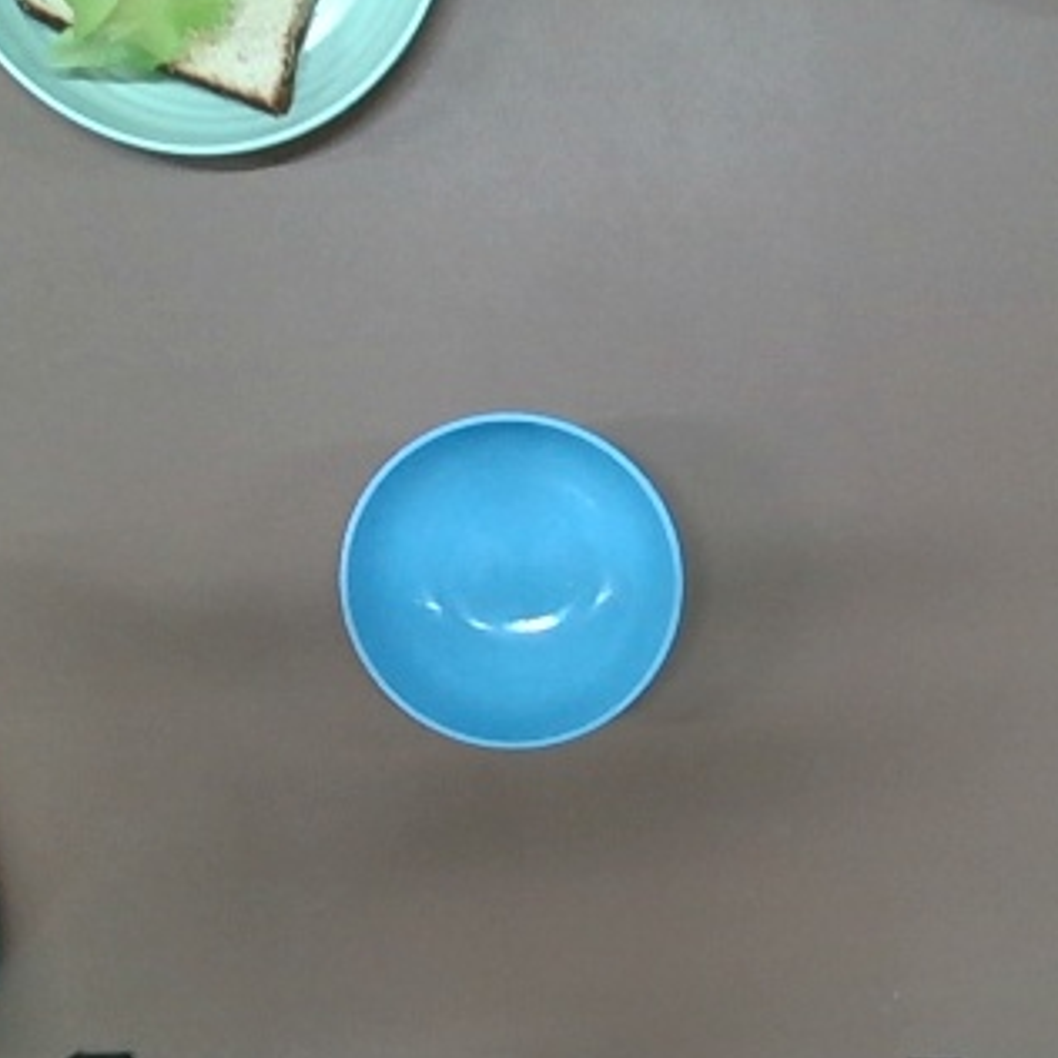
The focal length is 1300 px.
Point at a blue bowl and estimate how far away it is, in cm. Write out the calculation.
Pixel: (513, 557)
Opposite edges: (343, 580), (681, 580)
Apparent size = 681 - 343 = 338 px
Real size ~ 13.4 cm
Depth = focal length * real size / apparent size = 1300 * 13.4 / 338 = 51.5 cm
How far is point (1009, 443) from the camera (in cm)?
54.7
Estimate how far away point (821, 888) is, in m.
0.593
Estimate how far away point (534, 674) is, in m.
0.547
